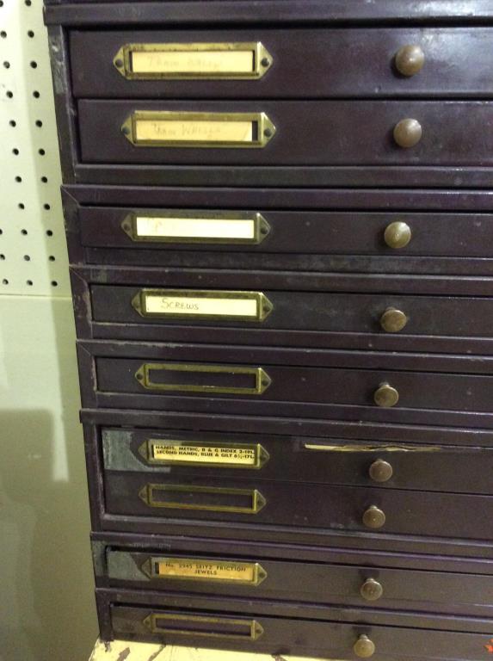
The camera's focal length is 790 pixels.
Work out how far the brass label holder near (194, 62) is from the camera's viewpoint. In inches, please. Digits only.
16
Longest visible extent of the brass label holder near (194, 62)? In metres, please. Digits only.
0.08
